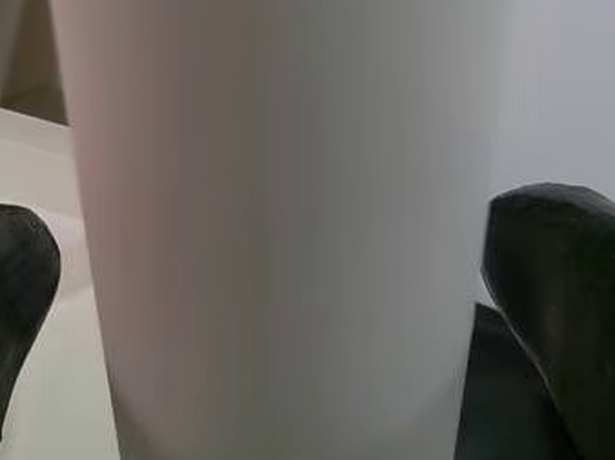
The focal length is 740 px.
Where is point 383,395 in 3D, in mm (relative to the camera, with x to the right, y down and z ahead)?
(7, 15, 72)

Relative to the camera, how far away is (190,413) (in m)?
0.07

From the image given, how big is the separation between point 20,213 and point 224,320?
4.3cm

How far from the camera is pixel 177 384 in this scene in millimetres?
70

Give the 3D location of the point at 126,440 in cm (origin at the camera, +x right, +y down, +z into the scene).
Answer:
(-2.1, 2.4, 8.5)

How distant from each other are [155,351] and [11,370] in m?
0.02

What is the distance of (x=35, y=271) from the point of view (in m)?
0.09

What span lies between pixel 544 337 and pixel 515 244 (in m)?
0.01

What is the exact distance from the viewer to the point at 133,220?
0.204 feet

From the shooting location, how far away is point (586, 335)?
81 mm

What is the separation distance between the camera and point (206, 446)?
0.242 ft

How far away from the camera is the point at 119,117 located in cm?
5.9

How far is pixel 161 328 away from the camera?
0.07 meters

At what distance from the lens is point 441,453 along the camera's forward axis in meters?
0.09

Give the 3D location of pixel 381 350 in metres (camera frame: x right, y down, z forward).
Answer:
(0.006, 0.010, 0.068)

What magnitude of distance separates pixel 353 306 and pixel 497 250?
0.121 ft
